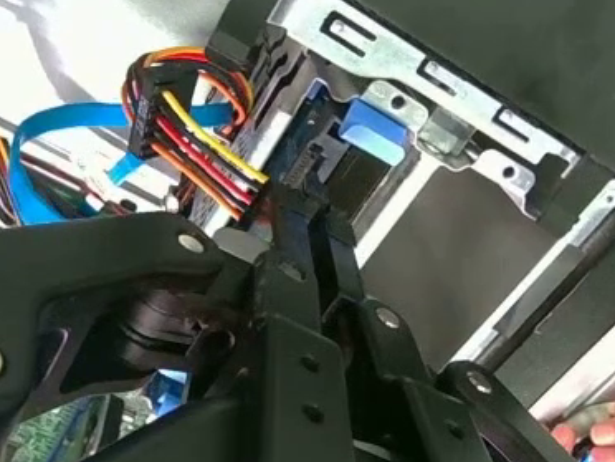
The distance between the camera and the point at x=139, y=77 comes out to 17.0cm.
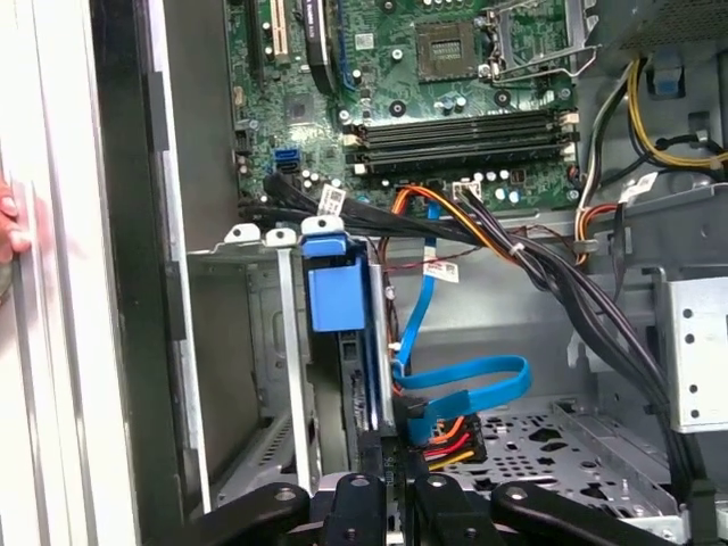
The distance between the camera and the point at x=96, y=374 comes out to 36.0cm.
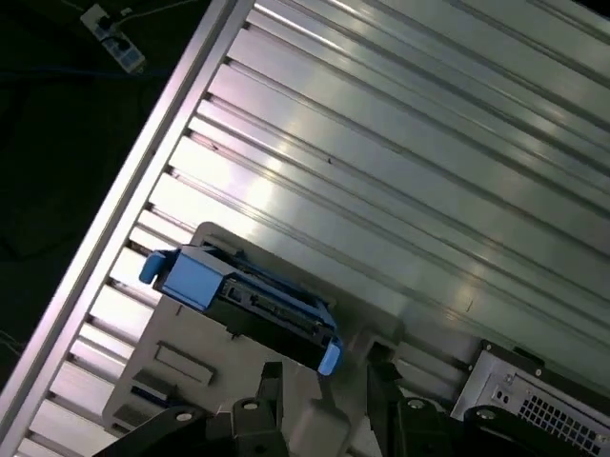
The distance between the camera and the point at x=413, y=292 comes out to 36.7cm.
